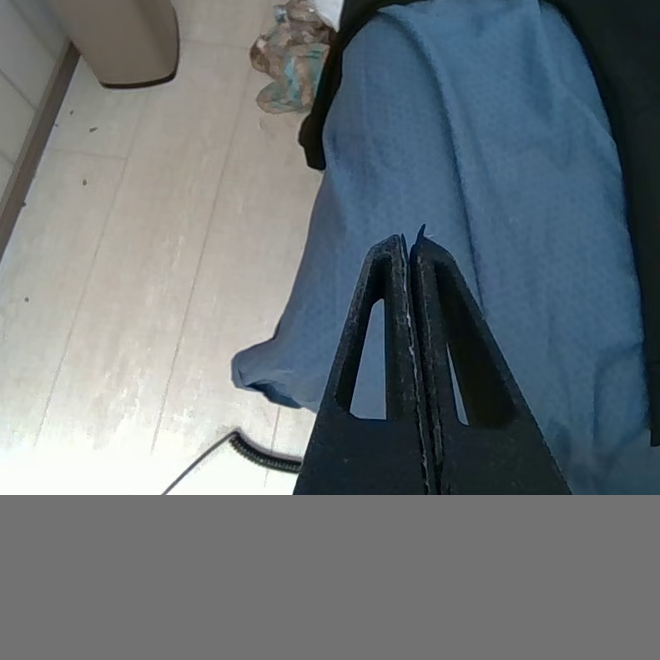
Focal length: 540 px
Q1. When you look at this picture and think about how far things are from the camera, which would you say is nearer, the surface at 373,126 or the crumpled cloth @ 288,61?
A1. surface at 373,126

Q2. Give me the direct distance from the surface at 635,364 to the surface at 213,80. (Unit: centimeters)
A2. 107.2

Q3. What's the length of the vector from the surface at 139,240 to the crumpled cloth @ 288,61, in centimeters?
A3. 48.4

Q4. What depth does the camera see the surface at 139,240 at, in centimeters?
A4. 109.9

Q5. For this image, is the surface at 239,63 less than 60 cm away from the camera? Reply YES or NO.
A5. NO

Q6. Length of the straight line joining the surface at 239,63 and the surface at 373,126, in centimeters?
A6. 86.8

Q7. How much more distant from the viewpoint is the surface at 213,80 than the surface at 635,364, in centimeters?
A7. 84.4

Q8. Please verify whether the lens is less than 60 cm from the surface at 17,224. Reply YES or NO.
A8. NO

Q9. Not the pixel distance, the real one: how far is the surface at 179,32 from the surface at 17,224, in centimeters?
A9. 55.0

